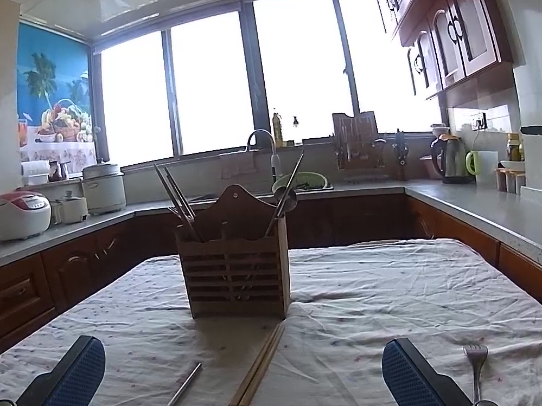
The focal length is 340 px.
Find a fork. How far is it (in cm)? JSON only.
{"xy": [477, 352], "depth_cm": 26.4}
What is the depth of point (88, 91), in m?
2.370
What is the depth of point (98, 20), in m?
2.034
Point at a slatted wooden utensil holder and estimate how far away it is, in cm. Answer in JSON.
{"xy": [235, 271], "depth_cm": 45.6}
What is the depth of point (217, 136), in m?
2.367
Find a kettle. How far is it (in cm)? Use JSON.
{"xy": [446, 152], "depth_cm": 138.1}
